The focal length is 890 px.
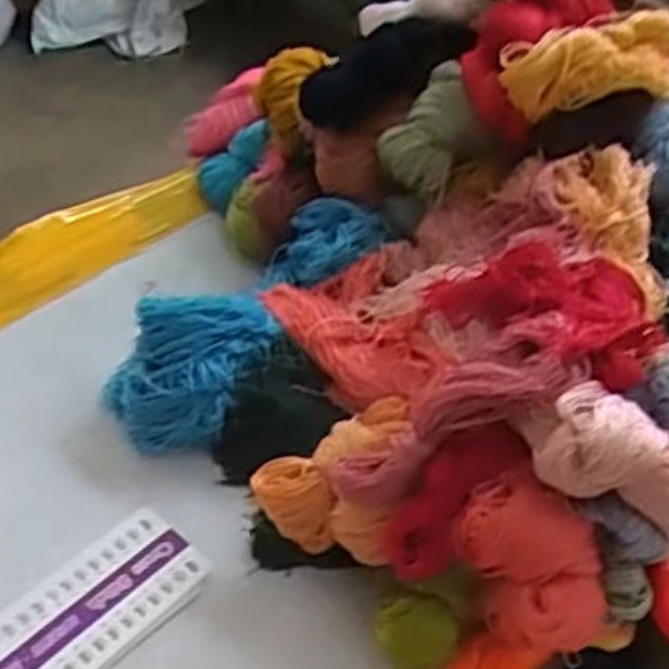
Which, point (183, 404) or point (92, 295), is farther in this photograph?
point (92, 295)

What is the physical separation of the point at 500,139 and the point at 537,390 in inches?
12.51

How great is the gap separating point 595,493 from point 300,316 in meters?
0.33

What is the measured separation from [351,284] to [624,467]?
1.093 ft

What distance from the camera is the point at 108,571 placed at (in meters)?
0.68

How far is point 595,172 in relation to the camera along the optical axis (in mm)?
769

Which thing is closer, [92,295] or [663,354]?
[663,354]

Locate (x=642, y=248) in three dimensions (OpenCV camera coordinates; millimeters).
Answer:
(250, -68, 742)

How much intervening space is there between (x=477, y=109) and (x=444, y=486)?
1.244 ft

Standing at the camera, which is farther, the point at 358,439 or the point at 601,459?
the point at 358,439

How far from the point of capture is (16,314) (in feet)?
2.87

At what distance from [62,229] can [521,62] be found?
498 millimetres

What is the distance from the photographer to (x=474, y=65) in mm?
818

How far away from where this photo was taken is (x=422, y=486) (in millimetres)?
609

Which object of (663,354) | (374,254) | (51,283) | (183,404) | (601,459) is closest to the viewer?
(601,459)

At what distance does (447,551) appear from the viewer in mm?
592

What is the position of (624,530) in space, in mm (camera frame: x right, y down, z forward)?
(189, 129, 580)

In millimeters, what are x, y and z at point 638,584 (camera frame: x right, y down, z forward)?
(202, 167, 589)

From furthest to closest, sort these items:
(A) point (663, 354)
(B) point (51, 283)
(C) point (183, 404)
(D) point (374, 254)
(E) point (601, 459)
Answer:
1. (B) point (51, 283)
2. (D) point (374, 254)
3. (C) point (183, 404)
4. (A) point (663, 354)
5. (E) point (601, 459)

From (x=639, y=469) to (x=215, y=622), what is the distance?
332 millimetres

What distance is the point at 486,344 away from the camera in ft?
2.08

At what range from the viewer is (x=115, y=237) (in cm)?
96.8

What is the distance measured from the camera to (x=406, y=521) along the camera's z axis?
59.9 centimetres
